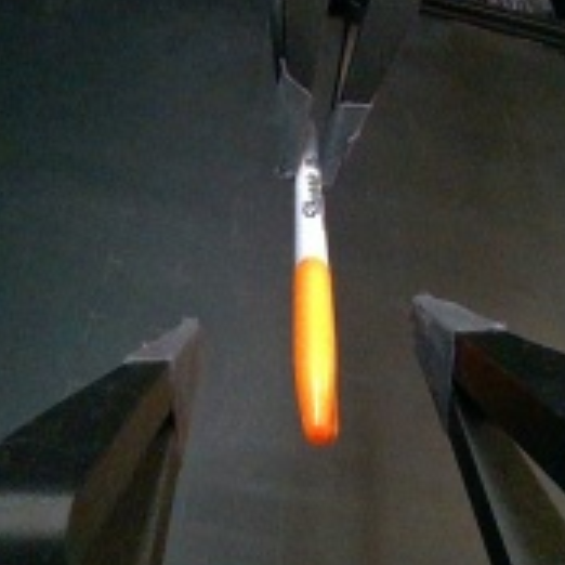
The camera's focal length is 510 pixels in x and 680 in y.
- the spot at pixel <491, 280> camera depth: 44.4 cm.
- the spot at pixel <245, 521> observed depth: 32.0 cm.
- point-to-point distance the spot at pixel <482, 245>–the spot at pixel <319, 472>: 23.5 cm.
- the spot at pixel <319, 472> camera distance: 34.1 cm.
